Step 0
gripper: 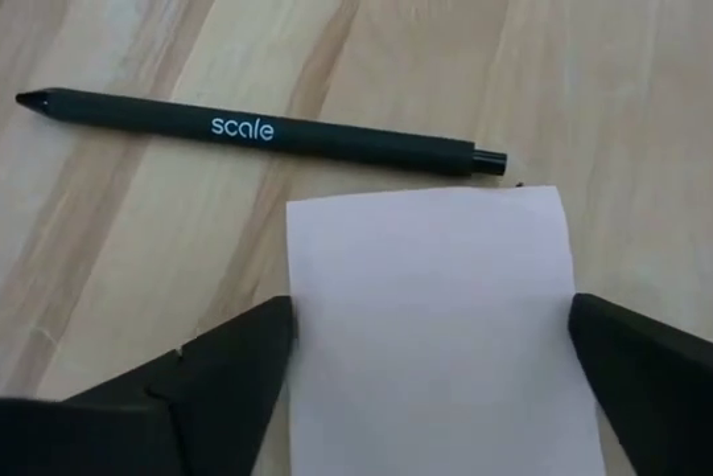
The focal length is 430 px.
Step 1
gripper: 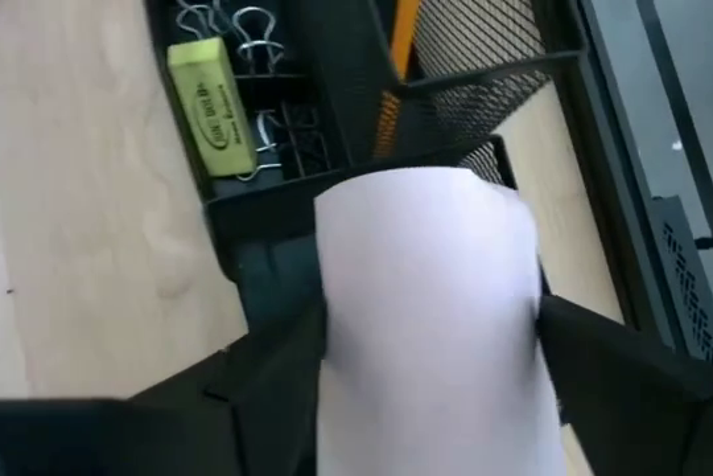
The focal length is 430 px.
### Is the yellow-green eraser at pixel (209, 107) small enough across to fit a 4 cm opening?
yes

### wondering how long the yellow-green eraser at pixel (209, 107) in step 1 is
Somewhere around 4.9 cm.

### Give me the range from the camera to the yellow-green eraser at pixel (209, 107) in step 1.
It's roughly 15.8 cm from the lens.

